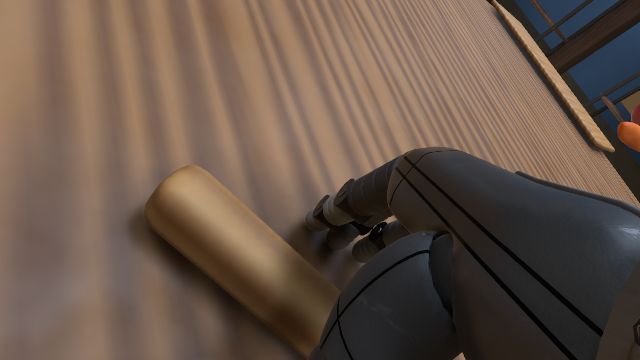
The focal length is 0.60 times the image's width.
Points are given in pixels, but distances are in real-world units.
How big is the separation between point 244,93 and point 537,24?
5267 mm

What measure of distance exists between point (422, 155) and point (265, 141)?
4.34 inches

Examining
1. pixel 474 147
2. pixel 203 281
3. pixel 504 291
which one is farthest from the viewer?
pixel 474 147

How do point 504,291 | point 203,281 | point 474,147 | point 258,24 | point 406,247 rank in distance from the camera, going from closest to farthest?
point 504,291
point 406,247
point 203,281
point 258,24
point 474,147

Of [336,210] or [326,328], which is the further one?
[336,210]

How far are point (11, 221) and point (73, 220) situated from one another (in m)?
0.015

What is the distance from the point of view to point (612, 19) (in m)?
3.186

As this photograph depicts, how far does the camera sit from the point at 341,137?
0.819ft

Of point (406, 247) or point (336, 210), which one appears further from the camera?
point (336, 210)

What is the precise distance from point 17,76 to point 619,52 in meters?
5.073

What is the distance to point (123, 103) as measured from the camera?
158mm

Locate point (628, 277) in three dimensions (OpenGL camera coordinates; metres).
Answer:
(0.039, -0.012, -0.049)

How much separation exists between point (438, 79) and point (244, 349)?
392mm

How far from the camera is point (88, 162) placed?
13.6 centimetres

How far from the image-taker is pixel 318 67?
27.9cm

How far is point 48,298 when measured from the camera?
0.109 metres

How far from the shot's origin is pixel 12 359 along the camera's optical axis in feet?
0.320

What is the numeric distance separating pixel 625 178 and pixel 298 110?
5.170 metres

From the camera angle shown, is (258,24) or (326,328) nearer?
(326,328)

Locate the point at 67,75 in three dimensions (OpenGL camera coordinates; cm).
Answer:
(-9.6, 4.0, -14.8)

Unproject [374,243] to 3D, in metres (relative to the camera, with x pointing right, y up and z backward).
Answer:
(0.025, -0.029, -0.179)

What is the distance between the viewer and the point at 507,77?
0.731m

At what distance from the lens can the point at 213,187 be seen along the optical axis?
13.4 centimetres
